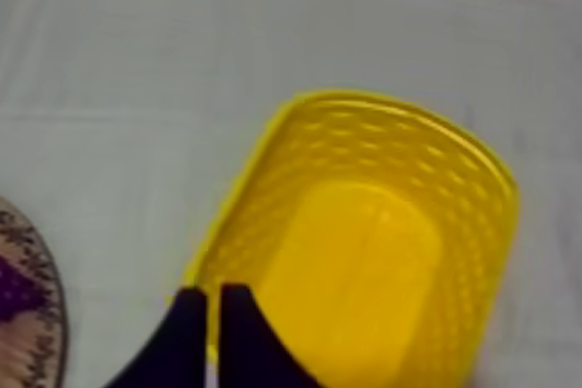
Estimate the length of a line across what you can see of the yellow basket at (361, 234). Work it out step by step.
Actual size ≈ 18.2 cm
Edges: (243, 173), (487, 314)
Size in the image = √((487 - 243)² + (314 - 173)²) = 282 px
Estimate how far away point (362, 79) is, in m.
0.536
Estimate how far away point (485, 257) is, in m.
0.380
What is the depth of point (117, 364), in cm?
44.7
